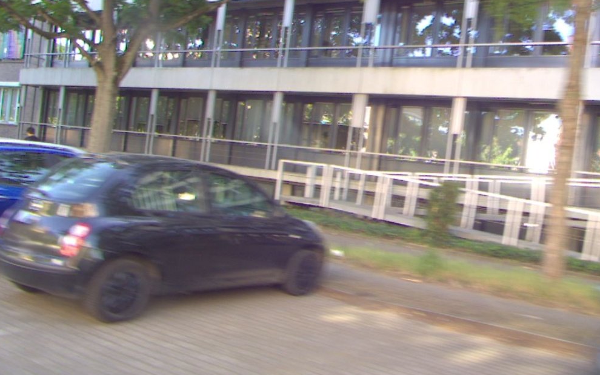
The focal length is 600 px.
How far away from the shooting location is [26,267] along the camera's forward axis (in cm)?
581

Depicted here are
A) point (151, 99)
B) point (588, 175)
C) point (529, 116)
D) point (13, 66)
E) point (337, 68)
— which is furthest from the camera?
point (13, 66)

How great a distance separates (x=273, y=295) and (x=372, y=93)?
1387cm

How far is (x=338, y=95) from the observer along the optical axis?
21.7m

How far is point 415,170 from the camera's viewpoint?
20635mm

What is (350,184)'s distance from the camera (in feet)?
68.2

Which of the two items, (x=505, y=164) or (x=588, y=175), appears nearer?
(x=588, y=175)

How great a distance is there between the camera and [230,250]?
21.8 feet

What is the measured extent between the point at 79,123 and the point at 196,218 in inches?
1196

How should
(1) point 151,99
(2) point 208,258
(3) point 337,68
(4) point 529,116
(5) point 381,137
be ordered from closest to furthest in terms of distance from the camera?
(2) point 208,258 < (4) point 529,116 < (5) point 381,137 < (3) point 337,68 < (1) point 151,99

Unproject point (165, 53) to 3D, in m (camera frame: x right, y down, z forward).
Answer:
(-5.76, -5.67, 28.34)

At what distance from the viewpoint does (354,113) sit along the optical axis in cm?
2101

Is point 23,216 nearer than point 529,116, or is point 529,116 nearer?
point 23,216

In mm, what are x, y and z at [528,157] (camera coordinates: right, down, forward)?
(7144, -941, 17919)

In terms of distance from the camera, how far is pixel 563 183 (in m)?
8.32

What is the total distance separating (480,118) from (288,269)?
1353 centimetres

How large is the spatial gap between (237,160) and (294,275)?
19.4 m

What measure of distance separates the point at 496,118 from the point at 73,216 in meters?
15.5

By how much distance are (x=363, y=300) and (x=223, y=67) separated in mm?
21252

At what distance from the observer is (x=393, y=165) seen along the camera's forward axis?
21270 mm

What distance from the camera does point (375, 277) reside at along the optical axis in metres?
9.07

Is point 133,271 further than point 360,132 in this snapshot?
No

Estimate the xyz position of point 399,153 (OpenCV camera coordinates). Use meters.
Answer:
(3.53, -1.19, 21.16)
